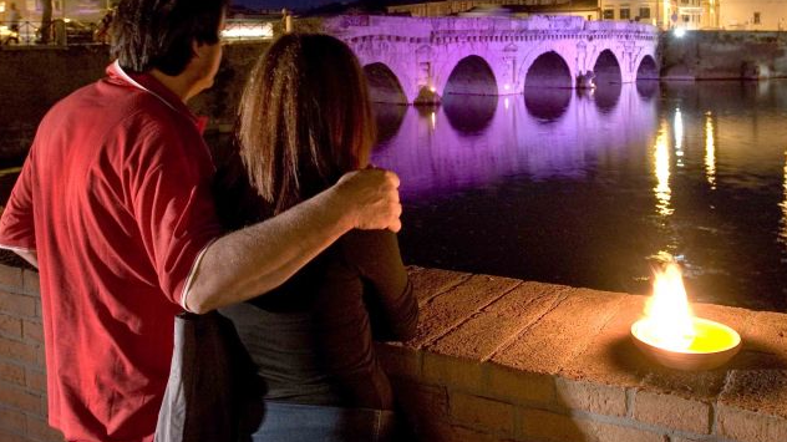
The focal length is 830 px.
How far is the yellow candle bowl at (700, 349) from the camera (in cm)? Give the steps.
Edge pixels: (634, 342), (742, 339)
Actual span ≈ 27.5 cm
Apparent span = √((742 - 634)² + (342 - 339)²) = 108 px
Distance = focal length · actual span / apparent span = 830 · 27.5 / 108 = 211.3 cm
